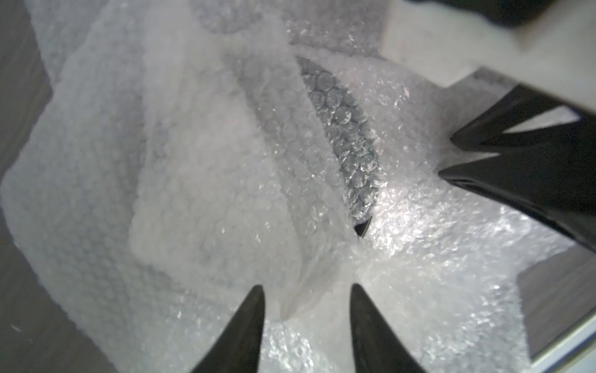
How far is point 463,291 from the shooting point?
148 millimetres

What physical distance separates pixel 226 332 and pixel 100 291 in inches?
7.10

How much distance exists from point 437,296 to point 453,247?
36mm

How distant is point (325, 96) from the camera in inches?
5.33

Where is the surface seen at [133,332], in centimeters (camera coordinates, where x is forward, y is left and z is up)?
(17.4, 13.9, -11.8)

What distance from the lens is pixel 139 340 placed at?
175 mm

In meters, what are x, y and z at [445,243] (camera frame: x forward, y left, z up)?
(0.144, -0.101, -0.040)

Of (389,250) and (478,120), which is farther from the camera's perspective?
(389,250)

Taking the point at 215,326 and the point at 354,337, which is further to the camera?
the point at 215,326

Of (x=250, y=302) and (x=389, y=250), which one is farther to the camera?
(x=389, y=250)

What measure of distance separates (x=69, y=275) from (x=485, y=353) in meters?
0.33

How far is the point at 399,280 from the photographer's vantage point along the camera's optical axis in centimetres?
15.1

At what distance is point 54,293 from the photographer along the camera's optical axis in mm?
178

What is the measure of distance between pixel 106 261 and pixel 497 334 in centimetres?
30.0

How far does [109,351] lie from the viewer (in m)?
0.18

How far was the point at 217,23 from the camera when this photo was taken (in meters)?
0.13

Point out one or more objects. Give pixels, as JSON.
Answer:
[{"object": "wrap", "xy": [225, 162]}]

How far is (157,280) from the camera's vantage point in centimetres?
16.4
